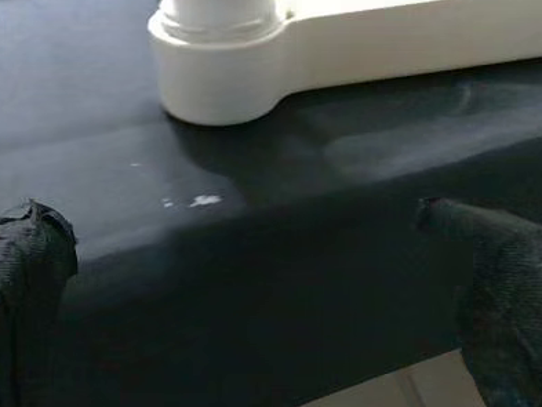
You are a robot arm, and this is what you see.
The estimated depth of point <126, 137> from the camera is 21.7 centimeters.
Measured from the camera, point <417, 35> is 22.9 centimeters away.
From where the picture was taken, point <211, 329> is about 18.1 centimeters away.
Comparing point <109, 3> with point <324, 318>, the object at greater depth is point <109, 3>.
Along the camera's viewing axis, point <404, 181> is 19.5 centimeters out.
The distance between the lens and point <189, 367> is 18.5 centimeters.
